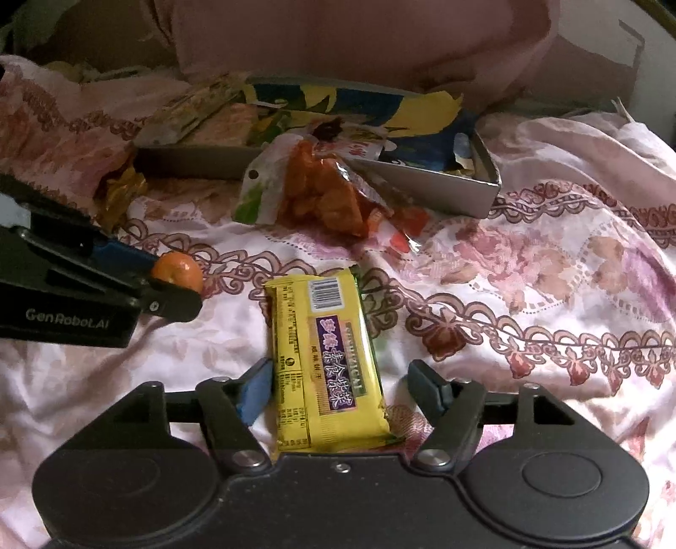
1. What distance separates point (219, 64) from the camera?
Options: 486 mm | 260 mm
486 mm
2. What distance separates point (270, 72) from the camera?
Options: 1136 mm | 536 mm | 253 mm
536 mm
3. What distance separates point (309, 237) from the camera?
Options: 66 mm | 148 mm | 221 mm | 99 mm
221 mm
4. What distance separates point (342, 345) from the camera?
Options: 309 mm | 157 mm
157 mm
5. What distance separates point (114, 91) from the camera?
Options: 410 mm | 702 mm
410 mm
